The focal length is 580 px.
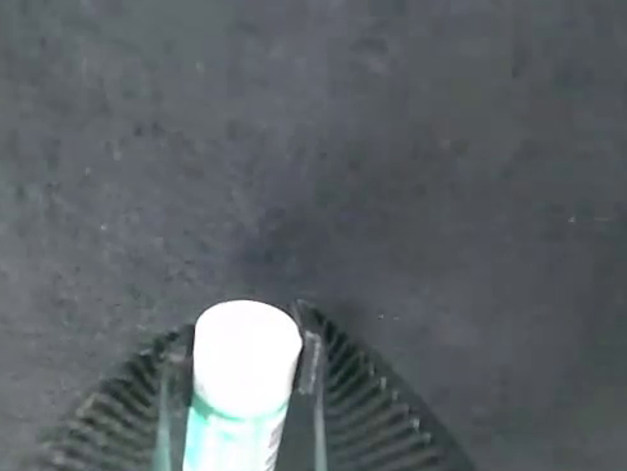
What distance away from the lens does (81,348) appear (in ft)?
0.463

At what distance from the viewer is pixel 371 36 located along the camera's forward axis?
0.384ft

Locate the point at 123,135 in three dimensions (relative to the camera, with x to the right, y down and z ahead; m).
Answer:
(-0.040, -0.021, 0.122)

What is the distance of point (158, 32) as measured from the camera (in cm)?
11.4

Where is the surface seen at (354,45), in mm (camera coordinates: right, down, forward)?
(8, -37, 118)

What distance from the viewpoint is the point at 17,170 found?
12.4cm

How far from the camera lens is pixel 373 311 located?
14.0cm

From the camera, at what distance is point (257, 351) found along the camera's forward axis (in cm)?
11.6

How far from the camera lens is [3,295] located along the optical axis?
0.135m

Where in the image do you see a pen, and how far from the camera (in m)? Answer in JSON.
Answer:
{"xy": [240, 380], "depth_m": 0.114}

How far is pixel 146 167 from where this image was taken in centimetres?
12.5

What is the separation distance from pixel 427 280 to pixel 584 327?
1.61 inches

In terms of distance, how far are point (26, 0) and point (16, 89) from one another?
17 millimetres

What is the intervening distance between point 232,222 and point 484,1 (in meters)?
0.067

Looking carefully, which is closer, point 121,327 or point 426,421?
point 426,421

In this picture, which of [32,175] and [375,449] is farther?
[32,175]

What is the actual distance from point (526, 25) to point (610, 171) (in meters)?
0.037

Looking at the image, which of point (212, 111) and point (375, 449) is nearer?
point (375, 449)
